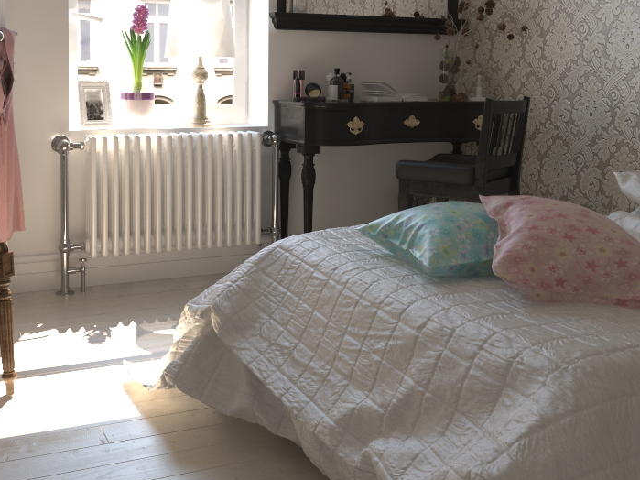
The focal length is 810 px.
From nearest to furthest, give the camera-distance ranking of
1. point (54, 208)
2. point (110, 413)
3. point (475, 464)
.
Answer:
point (475, 464)
point (110, 413)
point (54, 208)

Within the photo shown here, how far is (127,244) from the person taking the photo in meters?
3.50

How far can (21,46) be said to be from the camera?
3281 millimetres

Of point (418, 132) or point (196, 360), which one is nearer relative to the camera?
point (196, 360)

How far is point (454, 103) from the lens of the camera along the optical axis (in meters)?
3.85

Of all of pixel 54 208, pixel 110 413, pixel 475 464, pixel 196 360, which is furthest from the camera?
pixel 54 208

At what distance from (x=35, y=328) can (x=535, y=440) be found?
2.25 metres

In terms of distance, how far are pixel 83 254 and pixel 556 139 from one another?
7.21 feet

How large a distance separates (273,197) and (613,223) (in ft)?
7.39

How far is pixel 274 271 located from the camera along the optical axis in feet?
7.19

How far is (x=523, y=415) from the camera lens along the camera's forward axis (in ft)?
4.21

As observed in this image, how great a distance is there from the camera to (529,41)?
3.83 m

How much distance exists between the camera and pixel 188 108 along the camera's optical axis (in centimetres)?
392

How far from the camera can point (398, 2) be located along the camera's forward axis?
4064mm

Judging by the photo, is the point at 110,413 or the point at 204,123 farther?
the point at 204,123

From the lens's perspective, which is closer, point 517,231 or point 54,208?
point 517,231

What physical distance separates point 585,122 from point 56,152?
7.60 ft

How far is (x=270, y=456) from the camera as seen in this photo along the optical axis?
82.9 inches

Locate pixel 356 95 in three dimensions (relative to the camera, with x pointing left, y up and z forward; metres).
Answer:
(-0.18, 0.72, 3.99)

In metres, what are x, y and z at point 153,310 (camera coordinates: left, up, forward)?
(0.67, -0.28, 3.28)

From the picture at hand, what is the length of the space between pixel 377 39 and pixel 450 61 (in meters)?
0.39

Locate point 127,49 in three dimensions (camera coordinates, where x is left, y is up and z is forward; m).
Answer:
(0.92, 0.90, 3.74)

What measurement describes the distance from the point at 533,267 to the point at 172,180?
7.48 feet
